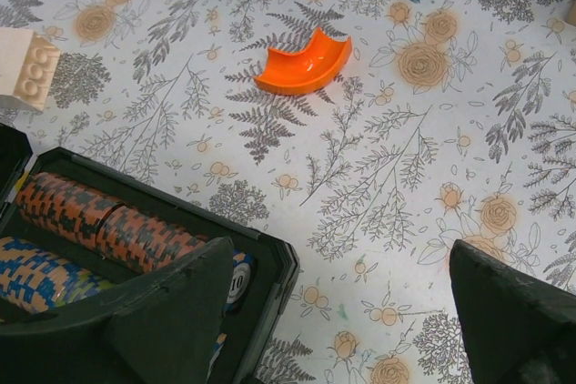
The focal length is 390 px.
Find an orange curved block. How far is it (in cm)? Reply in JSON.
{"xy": [300, 72], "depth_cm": 33.0}
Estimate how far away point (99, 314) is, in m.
0.076
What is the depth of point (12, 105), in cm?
35.0
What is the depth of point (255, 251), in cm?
25.9
